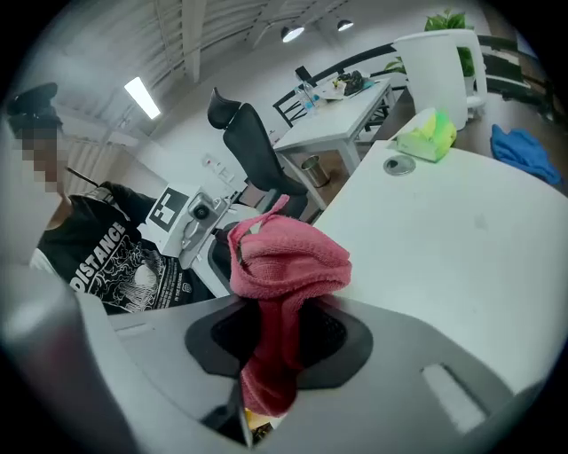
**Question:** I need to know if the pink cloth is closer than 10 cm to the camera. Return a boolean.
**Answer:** True

